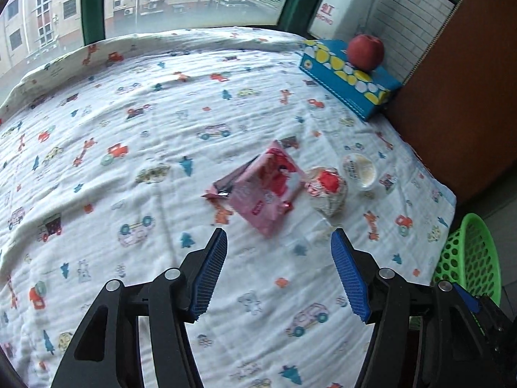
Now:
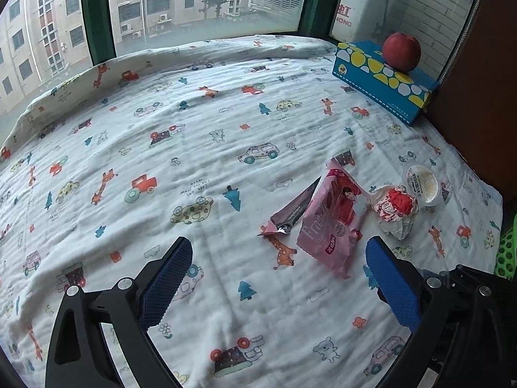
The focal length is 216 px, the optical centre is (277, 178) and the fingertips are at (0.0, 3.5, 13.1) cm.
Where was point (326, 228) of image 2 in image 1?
[255, 193]
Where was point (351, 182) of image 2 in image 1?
[288, 161]
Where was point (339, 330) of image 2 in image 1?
[263, 286]
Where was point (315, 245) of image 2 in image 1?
[243, 206]
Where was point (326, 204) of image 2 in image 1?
[259, 175]
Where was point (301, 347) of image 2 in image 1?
[227, 296]
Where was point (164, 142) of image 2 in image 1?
[137, 118]
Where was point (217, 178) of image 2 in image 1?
[176, 149]
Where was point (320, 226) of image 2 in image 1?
[249, 191]
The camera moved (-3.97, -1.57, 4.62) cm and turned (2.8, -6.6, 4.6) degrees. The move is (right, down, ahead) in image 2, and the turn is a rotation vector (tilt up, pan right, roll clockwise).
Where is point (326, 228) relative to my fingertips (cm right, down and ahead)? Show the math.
Same point in image 1: (255, 193)
Lens distortion: small
Without the rotation = (255, 193) rotated by (-2.8, 6.6, -4.6) degrees = (282, 204)
Shift in x = 282 - 326 = -44 px
Pixels from centre = 282 - 277 = 5 px
Depth = (focal length * move right - pixels from centre * move ahead) / shift = (216 * (-3.97) - 5 * 4.62) / (-44) = (-857.52 - 23.1) / (-44) = -880.62 / (-44) = 20.0 cm
Right of the camera ~ 4.7 cm
Down from the camera ~ 4.8 cm
Offset = (right, down, depth) - fingertips = (4.7, 4.8, 20.0) - (0.0, 3.5, 13.1) = (4.7, 1.3, 6.9) cm
Would the fingertips close on that exact spot? no
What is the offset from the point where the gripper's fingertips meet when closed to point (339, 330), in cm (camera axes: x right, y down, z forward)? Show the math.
Same point in image 1: (263, 286)
Lens distortion: too large to triangulate
Depth ~ 15.9 cm
Right of the camera ~ 5.8 cm
Down from the camera ~ 14.3 cm
Offset = (right, down, depth) - fingertips = (5.8, 14.3, 15.9) - (0.0, 3.5, 13.1) = (5.8, 10.8, 2.8) cm
Would the fingertips close on that exact spot? no
